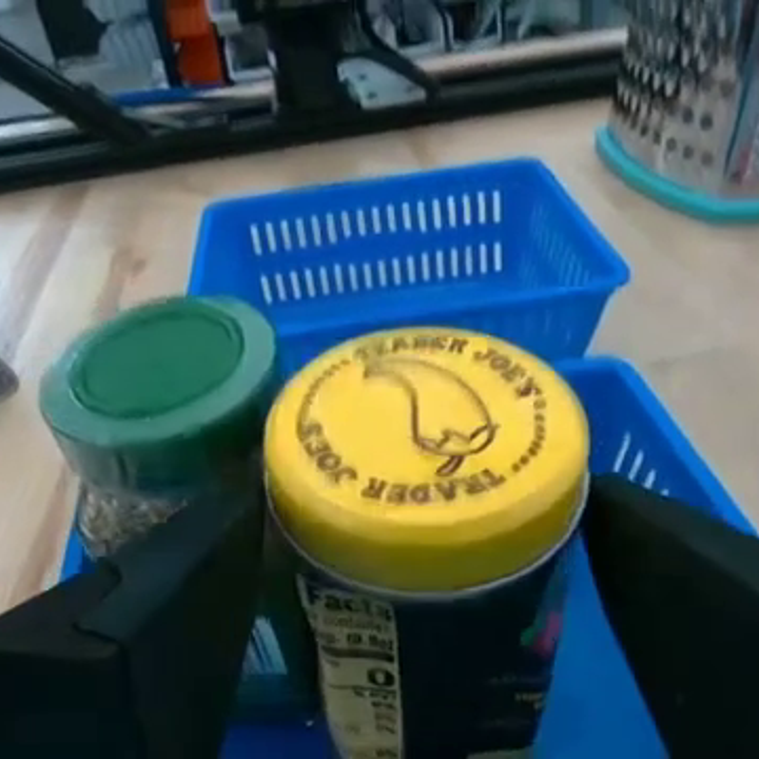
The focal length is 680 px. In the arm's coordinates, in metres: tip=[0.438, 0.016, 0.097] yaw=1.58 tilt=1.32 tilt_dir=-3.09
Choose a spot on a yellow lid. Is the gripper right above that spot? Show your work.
Yellow lid: at (426, 452)
Spot straight below the gripper: (423, 503)
Gap right in the image ~ 0.001 m
Gap up in the image ~ -0.004 m
Image right, in the arm's axes = (cos(yaw), sin(yaw)) = (cos(1.58), sin(1.58)) = (-0.009, 1.000)
Image up, in the arm's axes = (-sin(yaw), cos(yaw)) = (-1.000, -0.009)
Move = gap right * image right + gap up * image up = 0.001 * (-0.009, 1.000) + (-0.004) * (-1.000, -0.009) = (0.004, 0.001) m
New position = tip + move = (0.438, 0.016) + (0.004, 0.001) = (0.442, 0.017) m
Distance to move = sqrt(0.004**2 + 0.001**2) = 0.004 m
Lined up (within 0.02 m)? 0.004 < 0.02, so yes
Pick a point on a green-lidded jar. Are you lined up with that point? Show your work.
Green-lidded jar: at (159, 380)
Spot straight below the gripper: (423, 503)
Gap right in the image ~ -0.045 m
Gap up in the image ~ 0.022 m
Image right, in the arm's axes = (cos(yaw), sin(yaw)) = (cos(1.58), sin(1.58)) = (-0.009, 1.000)
Image up, in the arm's axes = (-sin(yaw), cos(yaw)) = (-1.000, -0.009)
Move = gap right * image right + gap up * image up = -0.045 * (-0.009, 1.000) + 0.022 * (-1.000, -0.009) = (-0.022, -0.045) m
New position = tip + move = (0.438, 0.016) + (-0.022, -0.045) = (0.416, -0.029) m
Distance to move = sqrt((-0.022)**2 + (-0.045)**2) = 0.050 m
Lined up (within 0.02 m)? 0.050 >= 0.02, so no
